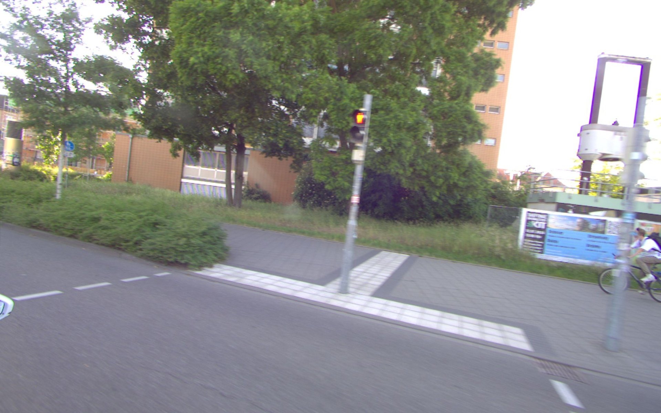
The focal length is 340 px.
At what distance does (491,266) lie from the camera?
422 inches

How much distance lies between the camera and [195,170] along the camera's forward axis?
95.7 ft

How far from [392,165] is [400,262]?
431cm

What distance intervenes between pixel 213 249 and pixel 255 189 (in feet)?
67.9

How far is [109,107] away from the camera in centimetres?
971

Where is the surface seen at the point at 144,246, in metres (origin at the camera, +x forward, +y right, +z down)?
(6.84, -3.78, 0.59)

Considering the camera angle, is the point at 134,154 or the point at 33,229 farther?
the point at 134,154

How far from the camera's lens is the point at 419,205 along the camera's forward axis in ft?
66.7

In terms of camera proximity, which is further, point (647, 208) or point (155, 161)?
point (155, 161)

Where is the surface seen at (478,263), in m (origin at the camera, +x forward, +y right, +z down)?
(10.91, 4.71, 1.48)

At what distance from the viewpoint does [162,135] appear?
16478 millimetres

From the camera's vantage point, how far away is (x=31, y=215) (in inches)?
338

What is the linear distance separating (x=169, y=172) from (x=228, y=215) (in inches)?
664

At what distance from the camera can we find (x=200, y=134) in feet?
52.0

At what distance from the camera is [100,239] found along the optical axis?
711 cm

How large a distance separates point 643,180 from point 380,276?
4883 mm

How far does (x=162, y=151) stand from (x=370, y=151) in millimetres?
23427

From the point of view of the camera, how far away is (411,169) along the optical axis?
13.6 m

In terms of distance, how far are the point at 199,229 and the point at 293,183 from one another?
21.3 meters

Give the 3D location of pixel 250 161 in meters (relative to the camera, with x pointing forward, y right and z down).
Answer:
(28.43, -6.85, -4.35)

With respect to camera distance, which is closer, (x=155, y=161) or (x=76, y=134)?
(x=76, y=134)

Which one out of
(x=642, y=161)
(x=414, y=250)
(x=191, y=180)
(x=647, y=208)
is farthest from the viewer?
(x=191, y=180)

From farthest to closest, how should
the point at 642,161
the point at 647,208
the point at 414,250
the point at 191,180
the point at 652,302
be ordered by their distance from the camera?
the point at 191,180, the point at 647,208, the point at 414,250, the point at 652,302, the point at 642,161
